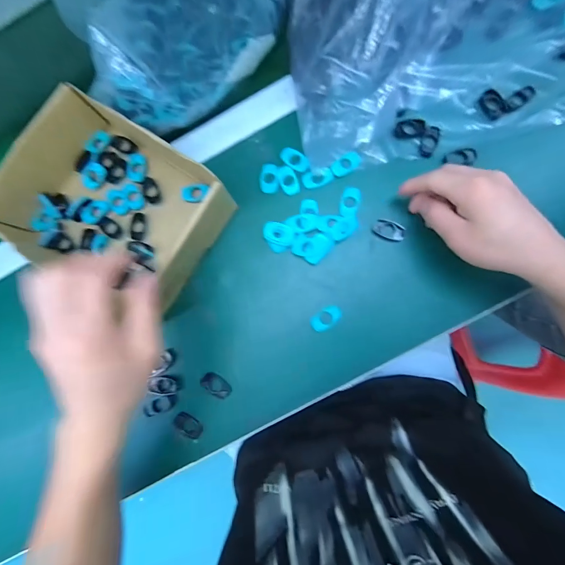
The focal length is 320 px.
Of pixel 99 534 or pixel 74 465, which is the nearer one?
pixel 74 465

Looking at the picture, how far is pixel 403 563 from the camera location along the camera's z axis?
0.23 m

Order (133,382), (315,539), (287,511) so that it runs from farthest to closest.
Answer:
(287,511) > (315,539) > (133,382)

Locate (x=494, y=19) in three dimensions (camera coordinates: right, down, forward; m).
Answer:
(0.231, -0.288, 0.346)

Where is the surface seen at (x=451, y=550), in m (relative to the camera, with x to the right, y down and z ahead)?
(0.120, 0.191, 0.235)

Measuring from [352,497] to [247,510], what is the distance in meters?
0.10

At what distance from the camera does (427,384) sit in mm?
454

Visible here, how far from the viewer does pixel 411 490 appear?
11.37 inches

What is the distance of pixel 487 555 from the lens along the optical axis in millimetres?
223

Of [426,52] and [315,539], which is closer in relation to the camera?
[315,539]

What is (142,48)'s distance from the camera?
1.102 feet

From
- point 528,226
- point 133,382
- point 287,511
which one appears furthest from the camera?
point 287,511

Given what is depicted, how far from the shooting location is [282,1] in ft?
1.12

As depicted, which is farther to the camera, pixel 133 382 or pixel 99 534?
pixel 99 534

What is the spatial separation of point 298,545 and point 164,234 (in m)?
0.34

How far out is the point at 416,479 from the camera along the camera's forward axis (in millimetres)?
294

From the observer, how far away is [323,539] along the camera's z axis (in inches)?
11.06

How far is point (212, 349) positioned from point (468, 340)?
30.73 inches

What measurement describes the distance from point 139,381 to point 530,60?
1.592 ft

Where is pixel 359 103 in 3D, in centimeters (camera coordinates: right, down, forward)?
(7.4, -17.3, 30.3)

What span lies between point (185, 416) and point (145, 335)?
160 mm

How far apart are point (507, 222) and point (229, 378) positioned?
13.48 inches

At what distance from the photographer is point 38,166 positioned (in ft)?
1.12
